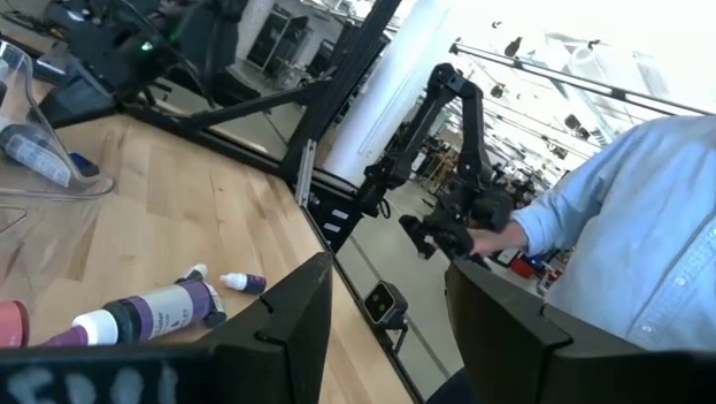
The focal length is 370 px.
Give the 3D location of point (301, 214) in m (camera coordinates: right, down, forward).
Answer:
(-0.109, 0.025, 0.722)

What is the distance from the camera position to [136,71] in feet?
1.19

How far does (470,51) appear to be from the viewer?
4185 millimetres

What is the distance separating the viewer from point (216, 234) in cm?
48.8

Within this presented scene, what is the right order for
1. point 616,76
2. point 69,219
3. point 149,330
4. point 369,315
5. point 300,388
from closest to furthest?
point 300,388
point 149,330
point 69,219
point 369,315
point 616,76

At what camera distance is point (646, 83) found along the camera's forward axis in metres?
3.29

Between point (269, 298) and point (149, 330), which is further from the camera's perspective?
point (149, 330)

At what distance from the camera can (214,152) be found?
0.73 metres

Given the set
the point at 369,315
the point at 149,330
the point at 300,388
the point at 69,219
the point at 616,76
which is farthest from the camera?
the point at 616,76

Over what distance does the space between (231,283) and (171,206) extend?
0.525 feet

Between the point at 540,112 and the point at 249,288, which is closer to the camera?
the point at 249,288

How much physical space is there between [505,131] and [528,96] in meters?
0.44

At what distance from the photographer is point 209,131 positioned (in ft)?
2.43

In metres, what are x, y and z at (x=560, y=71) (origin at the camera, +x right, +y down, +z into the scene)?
(2.013, -1.293, 3.682)

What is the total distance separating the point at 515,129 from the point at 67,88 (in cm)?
438.7

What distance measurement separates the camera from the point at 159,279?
14.17 inches

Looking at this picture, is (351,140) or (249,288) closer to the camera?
(249,288)

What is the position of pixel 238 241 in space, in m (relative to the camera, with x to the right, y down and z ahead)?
(-0.163, 0.053, 0.506)

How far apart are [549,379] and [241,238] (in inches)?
19.46

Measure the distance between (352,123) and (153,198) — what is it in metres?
3.06

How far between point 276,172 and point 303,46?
3421 mm

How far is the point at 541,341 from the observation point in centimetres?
6.3

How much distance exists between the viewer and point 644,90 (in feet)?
10.88
